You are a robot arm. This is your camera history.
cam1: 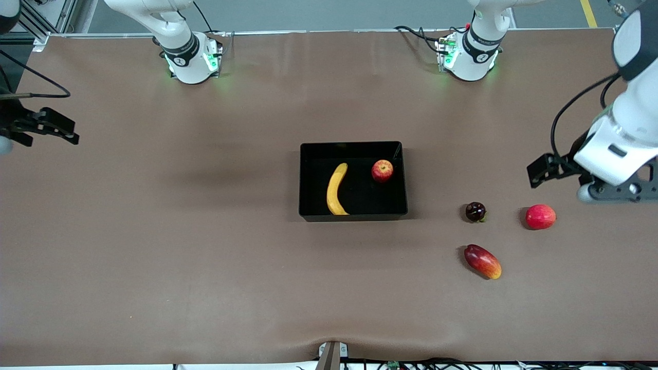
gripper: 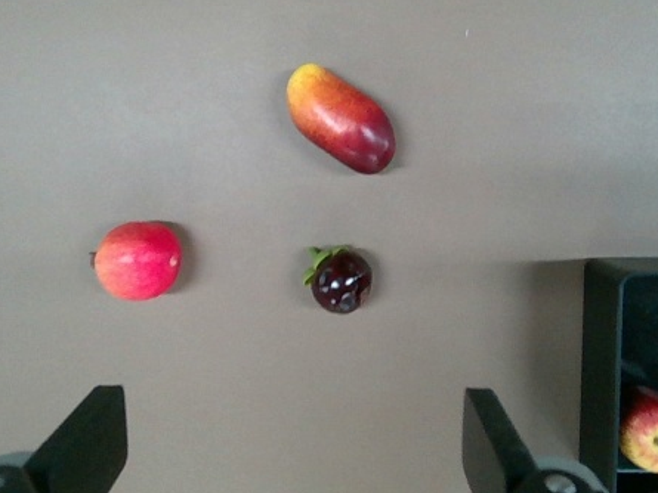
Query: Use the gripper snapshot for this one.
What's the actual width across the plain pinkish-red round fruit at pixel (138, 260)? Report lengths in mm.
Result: 85
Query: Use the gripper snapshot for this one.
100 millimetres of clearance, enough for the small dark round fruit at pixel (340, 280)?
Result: yes
